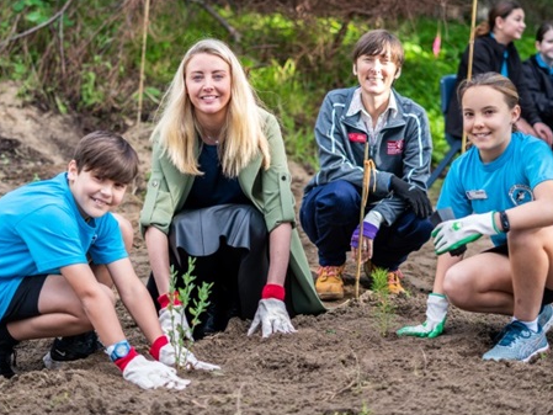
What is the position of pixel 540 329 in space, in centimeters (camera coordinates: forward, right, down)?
(406, 101, 47)

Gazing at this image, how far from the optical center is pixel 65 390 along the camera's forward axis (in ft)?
11.6

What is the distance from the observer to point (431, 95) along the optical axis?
9.96 metres

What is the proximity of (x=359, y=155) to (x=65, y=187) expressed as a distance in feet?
6.07

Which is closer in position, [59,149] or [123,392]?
[123,392]

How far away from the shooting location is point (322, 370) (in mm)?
3849

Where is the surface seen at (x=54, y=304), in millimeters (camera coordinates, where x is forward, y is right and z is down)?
(3903, -811, 356)

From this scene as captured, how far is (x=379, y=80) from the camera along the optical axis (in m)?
5.10

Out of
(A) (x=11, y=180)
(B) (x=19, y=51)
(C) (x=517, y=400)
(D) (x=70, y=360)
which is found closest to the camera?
(C) (x=517, y=400)

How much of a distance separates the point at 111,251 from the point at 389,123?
5.75 feet

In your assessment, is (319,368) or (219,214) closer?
(319,368)

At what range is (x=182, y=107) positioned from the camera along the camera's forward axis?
4569 mm

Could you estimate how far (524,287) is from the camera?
392 centimetres

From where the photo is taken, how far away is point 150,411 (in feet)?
10.9

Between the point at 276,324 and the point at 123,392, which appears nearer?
the point at 123,392

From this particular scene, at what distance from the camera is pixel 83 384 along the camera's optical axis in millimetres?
3559

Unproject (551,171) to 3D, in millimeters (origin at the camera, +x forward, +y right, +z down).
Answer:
(3851, 997, -130)

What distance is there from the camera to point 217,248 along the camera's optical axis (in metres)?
4.52

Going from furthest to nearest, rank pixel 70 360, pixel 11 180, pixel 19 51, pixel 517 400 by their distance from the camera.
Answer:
pixel 19 51
pixel 11 180
pixel 70 360
pixel 517 400

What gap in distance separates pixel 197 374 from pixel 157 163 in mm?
1166

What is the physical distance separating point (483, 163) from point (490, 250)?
13.4 inches

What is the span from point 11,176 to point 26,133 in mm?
687

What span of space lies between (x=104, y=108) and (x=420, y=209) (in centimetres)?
385
